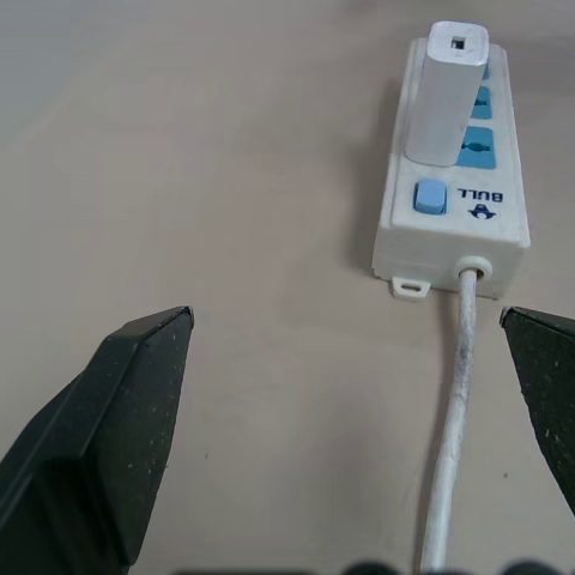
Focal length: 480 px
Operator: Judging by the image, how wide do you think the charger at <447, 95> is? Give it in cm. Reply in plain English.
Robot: I'd say 2.0 centimeters.
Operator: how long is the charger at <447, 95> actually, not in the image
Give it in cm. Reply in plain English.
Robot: About 5.1 centimeters.
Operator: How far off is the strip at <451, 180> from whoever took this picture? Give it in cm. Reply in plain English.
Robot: Its depth is about 18.0 centimeters.
